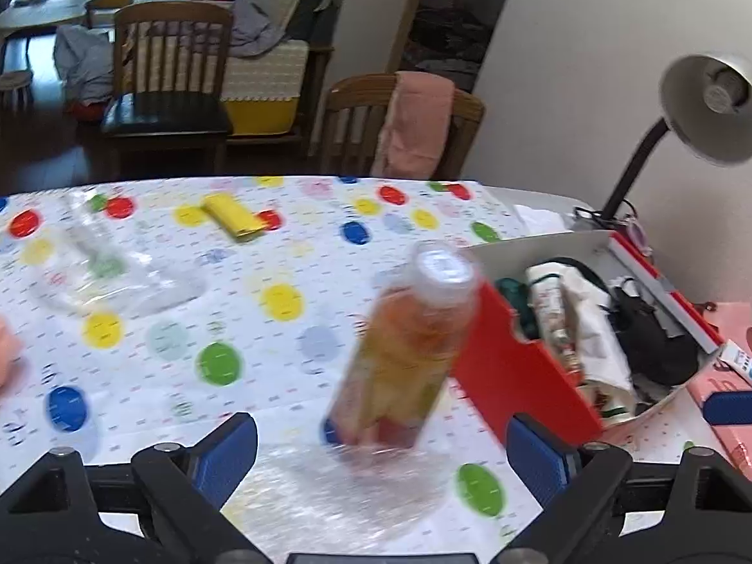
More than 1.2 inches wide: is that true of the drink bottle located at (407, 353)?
Yep
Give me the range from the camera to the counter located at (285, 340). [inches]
17.1 inches
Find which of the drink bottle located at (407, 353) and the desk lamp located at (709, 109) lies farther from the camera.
The desk lamp
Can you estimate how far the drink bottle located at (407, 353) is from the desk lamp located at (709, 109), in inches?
18.9 inches
